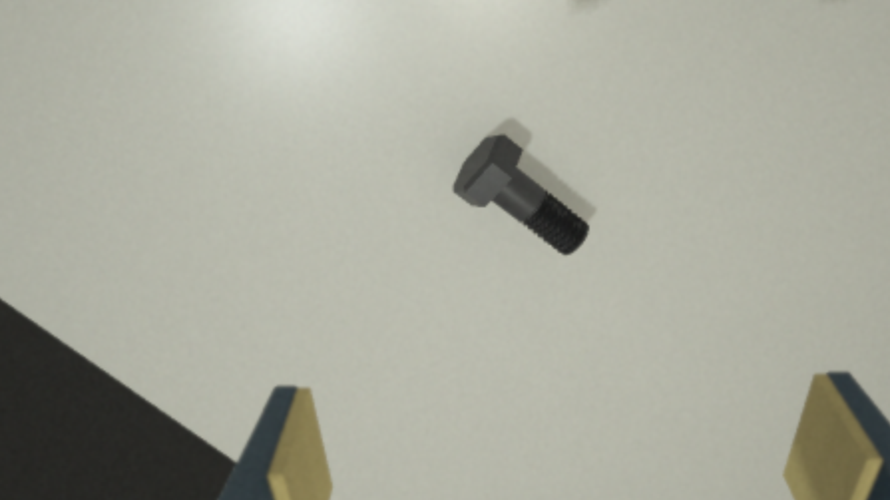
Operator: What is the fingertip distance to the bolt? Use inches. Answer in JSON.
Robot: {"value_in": 7.9}
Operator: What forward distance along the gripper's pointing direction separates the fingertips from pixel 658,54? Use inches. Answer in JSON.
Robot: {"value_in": 8.7}
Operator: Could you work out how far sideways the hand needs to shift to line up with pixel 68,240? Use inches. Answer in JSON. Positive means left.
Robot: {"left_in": 8.6}
